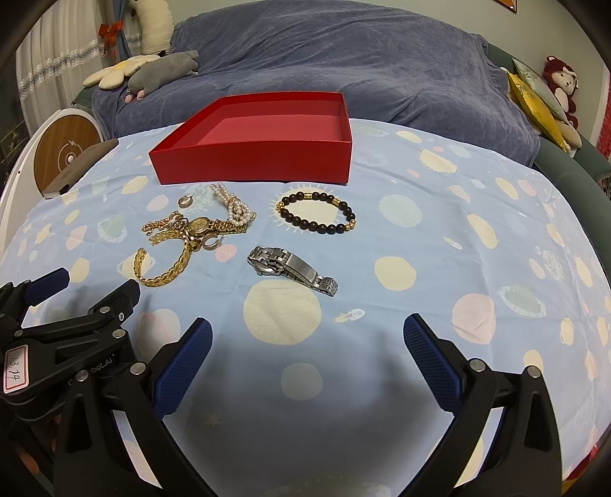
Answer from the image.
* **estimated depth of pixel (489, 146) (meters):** 0.676
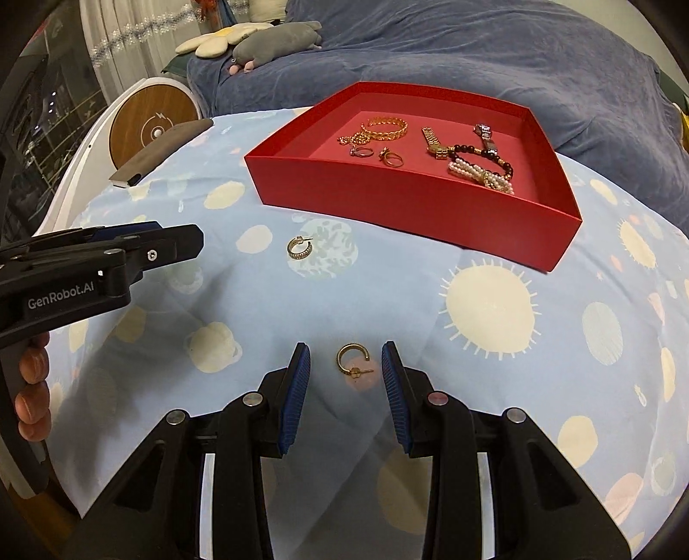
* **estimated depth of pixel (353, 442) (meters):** 0.110
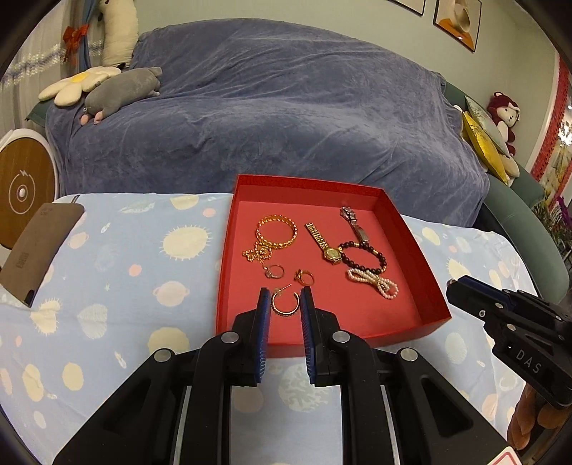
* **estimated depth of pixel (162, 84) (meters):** 0.850
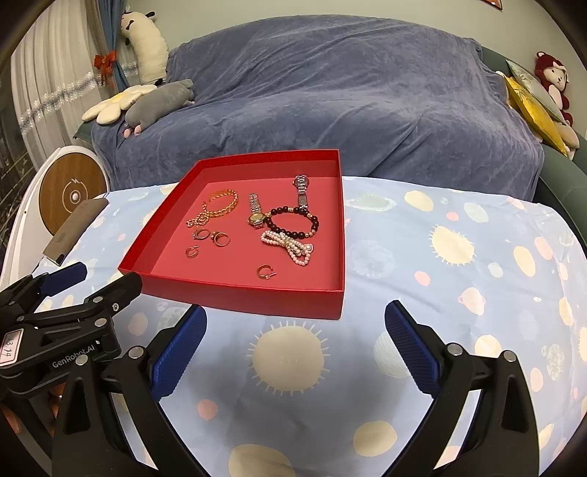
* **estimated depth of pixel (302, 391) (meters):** 0.152
